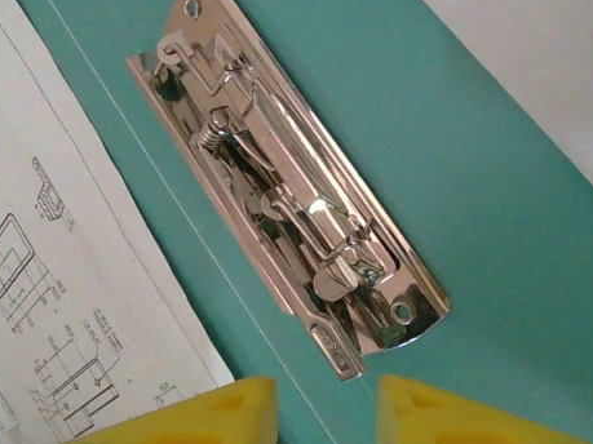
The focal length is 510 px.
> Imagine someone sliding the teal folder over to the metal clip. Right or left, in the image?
Left
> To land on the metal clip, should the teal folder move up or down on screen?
Up
